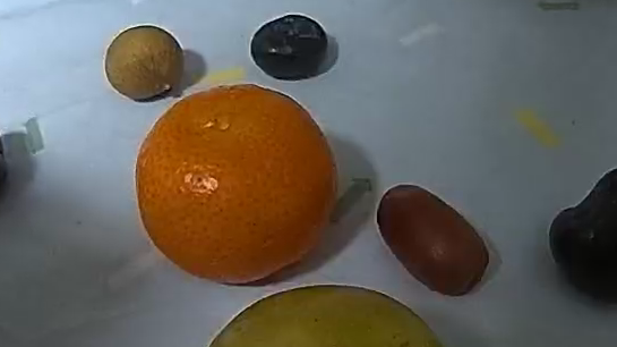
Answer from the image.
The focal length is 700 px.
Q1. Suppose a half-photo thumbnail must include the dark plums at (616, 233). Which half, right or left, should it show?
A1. Right.

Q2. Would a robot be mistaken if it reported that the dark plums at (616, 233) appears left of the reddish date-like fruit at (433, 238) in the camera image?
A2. Yes.

